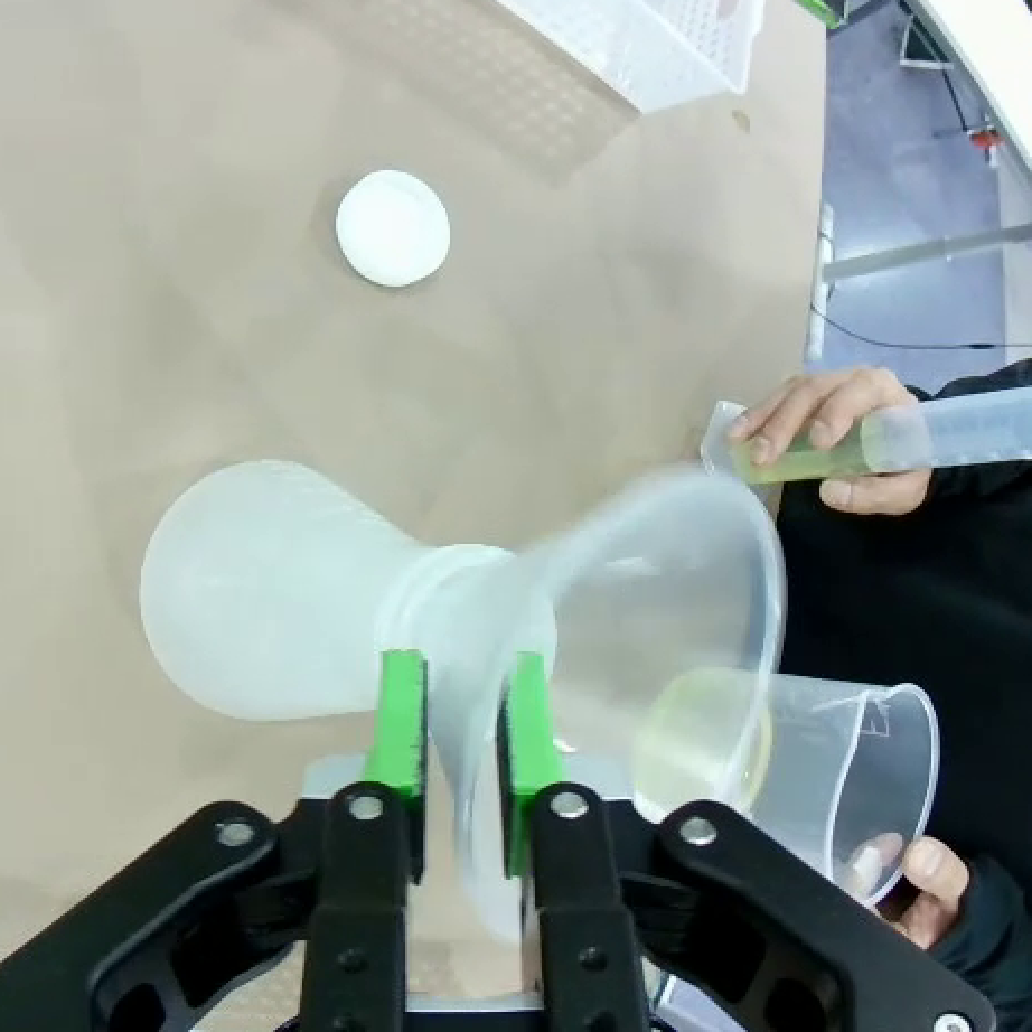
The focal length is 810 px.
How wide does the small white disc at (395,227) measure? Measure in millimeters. approximately 56 mm
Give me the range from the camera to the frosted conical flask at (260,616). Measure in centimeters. approximately 33.0 cm
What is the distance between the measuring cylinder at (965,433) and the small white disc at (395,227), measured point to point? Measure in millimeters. approximately 283 mm
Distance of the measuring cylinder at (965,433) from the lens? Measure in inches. approximately 12.5 in
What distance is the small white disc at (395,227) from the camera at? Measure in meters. approximately 0.360 m
